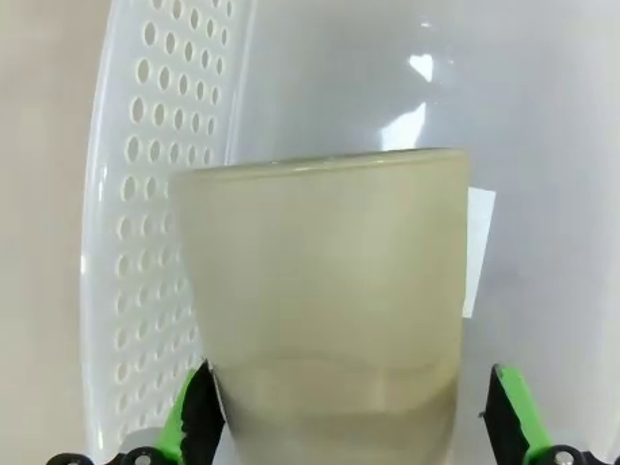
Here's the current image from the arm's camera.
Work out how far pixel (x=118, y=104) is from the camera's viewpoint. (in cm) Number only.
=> 13.1
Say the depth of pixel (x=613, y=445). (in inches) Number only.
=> 7.0
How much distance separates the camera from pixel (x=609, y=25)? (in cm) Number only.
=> 18.5
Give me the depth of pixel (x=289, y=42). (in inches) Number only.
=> 8.5
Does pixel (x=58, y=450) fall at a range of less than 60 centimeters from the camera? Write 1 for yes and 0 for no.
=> 1
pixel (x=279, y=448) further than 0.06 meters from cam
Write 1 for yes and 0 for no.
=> 1
